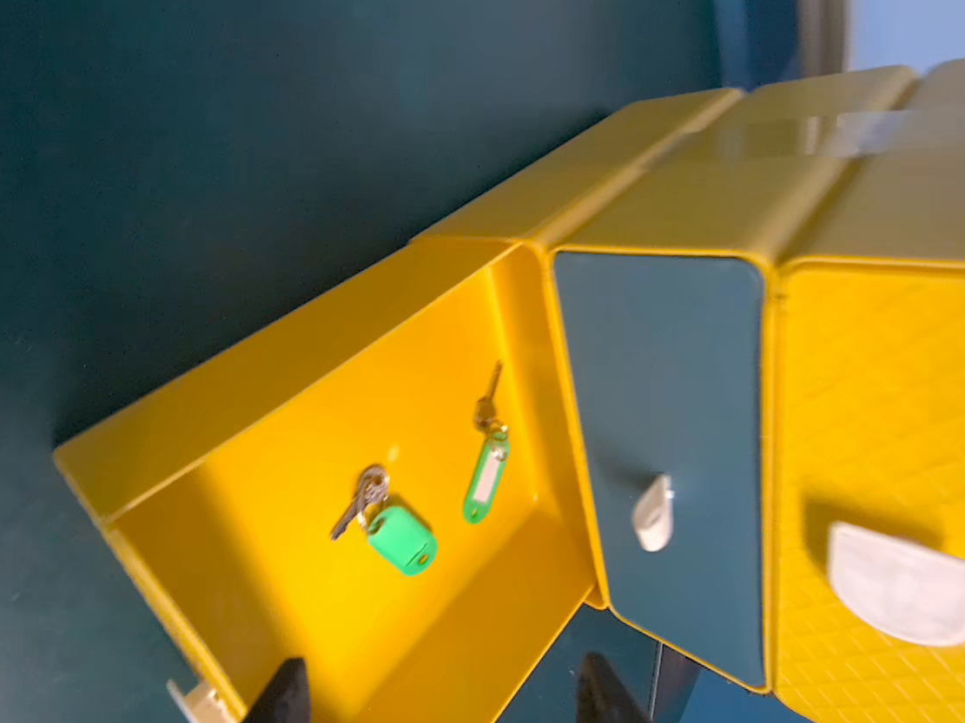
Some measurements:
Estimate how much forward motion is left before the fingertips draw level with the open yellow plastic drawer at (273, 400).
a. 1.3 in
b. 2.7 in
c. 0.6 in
b
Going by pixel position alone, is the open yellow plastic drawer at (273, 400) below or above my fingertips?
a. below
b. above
b
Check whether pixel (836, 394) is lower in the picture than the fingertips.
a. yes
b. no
b
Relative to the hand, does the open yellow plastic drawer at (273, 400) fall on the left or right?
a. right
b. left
b
